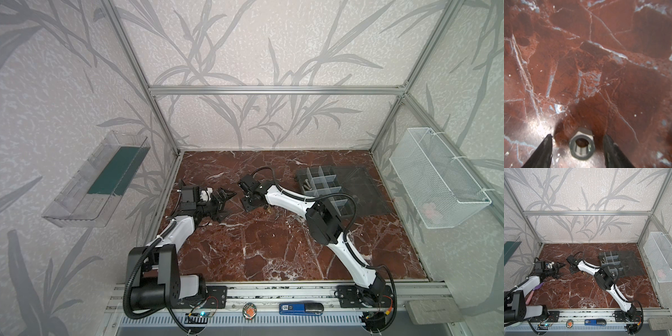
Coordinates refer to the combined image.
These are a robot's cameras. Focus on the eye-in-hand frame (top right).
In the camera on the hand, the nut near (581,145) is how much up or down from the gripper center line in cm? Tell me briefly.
Shift 1.0 cm down to line up.
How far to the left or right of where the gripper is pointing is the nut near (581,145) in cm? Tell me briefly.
Probably 0.4 cm to the right.
